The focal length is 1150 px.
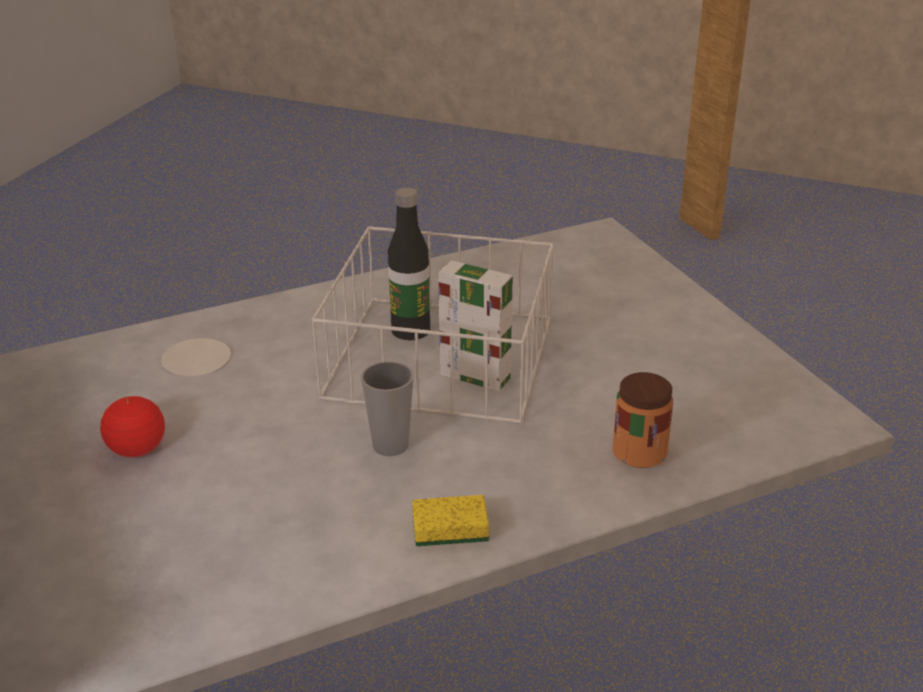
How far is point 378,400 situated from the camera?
1445 mm

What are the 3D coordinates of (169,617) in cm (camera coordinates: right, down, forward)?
(-32.1, 29.8, 126.5)

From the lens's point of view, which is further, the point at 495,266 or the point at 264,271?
the point at 264,271

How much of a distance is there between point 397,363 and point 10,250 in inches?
108.83

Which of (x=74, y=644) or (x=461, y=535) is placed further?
(x=461, y=535)

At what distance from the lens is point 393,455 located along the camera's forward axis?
1.502 metres

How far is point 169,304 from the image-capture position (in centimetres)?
353.0

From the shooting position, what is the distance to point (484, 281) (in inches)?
60.80

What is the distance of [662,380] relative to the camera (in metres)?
1.454

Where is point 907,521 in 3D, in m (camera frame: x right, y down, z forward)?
(1.036, 0.408, 2.678)

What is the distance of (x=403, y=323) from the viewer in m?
1.724

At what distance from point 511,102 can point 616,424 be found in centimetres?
328.7

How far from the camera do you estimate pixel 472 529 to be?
1.351 meters

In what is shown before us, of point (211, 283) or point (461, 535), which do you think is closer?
point (461, 535)

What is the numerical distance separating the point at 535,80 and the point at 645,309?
285.3 cm

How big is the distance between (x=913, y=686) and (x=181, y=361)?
1.567 m

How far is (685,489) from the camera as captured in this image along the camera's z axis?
1.442 m
